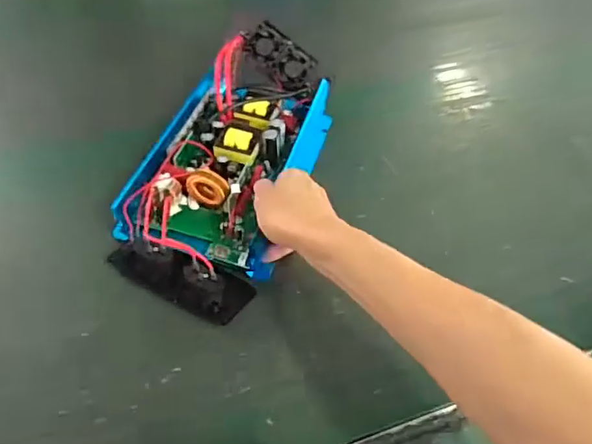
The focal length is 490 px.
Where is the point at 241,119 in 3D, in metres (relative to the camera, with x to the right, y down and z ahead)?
(-0.063, -0.119, 0.568)

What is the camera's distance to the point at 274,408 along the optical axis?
1.393 ft

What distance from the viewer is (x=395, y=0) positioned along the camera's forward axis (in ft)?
3.405

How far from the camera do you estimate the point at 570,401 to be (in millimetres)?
246

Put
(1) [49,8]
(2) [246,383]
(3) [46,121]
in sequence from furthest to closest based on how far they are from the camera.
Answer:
(3) [46,121] > (1) [49,8] > (2) [246,383]

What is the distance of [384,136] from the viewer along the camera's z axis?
4.007 ft

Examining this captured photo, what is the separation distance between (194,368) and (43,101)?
2.975 ft

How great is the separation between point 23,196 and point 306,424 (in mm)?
1006

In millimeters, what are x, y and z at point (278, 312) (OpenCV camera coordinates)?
(-16, 87, 473)

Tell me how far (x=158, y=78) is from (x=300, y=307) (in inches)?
36.75

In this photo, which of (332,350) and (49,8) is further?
(49,8)

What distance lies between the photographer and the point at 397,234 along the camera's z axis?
4.098 feet

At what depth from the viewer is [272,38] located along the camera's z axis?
58.7cm

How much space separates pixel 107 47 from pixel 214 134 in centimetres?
75.4

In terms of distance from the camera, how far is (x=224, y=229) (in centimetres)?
49.2

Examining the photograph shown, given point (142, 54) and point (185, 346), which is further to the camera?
point (142, 54)

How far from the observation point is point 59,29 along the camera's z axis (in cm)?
104.7

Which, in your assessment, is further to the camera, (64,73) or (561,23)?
(561,23)

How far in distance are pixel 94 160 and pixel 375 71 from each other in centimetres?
72.3

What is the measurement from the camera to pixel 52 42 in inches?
41.26

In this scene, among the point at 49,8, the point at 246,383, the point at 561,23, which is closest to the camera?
the point at 246,383

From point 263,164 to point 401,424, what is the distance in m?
0.292

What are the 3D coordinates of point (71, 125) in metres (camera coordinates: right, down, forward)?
(-0.527, -0.227, 1.158)
